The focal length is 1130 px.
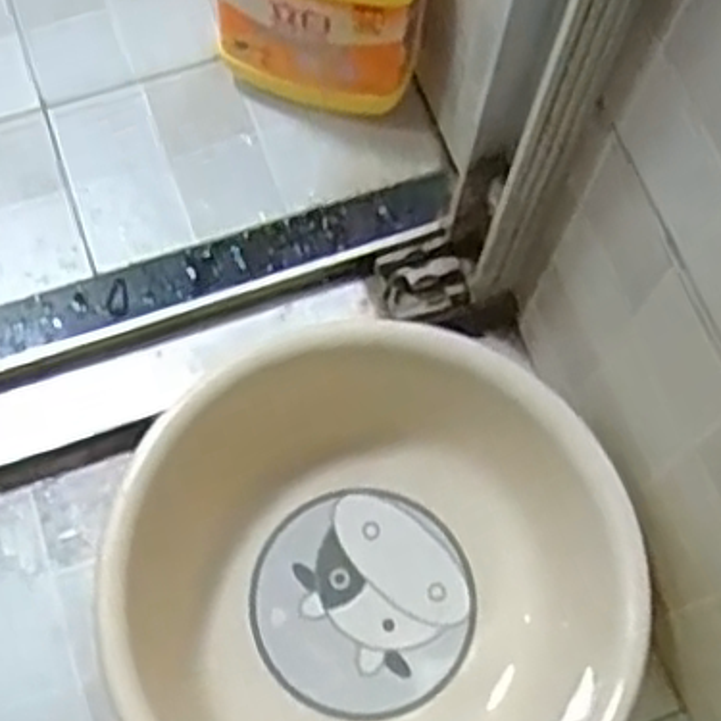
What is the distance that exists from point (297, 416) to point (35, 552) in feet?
0.695

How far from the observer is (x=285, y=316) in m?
0.803

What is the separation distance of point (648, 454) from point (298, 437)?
0.730ft

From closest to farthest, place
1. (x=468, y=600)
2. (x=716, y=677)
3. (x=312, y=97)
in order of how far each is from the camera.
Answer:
(x=716, y=677) < (x=468, y=600) < (x=312, y=97)

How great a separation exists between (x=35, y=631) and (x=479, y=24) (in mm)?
510

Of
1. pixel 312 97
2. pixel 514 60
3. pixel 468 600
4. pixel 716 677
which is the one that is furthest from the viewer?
pixel 312 97

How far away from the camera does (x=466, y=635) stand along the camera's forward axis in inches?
30.00

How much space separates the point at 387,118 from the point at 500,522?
320 mm

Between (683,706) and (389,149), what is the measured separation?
44.6 centimetres

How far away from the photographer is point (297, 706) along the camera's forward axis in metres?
0.740

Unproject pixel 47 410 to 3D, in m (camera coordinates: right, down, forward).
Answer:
(-0.218, 0.035, 0.777)

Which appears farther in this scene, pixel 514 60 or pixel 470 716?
pixel 470 716

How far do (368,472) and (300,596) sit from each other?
96 mm

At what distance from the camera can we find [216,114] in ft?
2.963

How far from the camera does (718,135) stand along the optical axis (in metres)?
0.488

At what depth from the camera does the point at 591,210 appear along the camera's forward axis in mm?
636

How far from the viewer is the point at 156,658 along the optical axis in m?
0.737

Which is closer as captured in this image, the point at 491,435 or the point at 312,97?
the point at 491,435

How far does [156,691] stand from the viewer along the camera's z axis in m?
0.723

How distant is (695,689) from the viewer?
72.8 cm

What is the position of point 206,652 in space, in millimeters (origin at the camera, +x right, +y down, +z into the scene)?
(-102, 193, 747)

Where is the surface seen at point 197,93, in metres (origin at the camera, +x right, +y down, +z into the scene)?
(-0.131, -0.215, 0.892)
